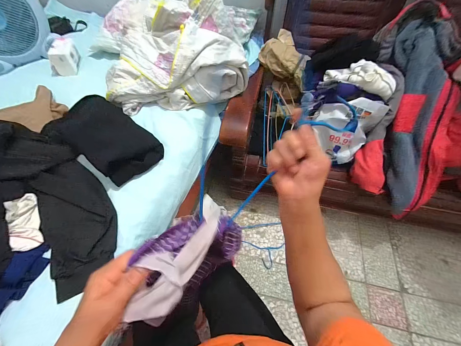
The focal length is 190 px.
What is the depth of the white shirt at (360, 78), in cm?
69.4
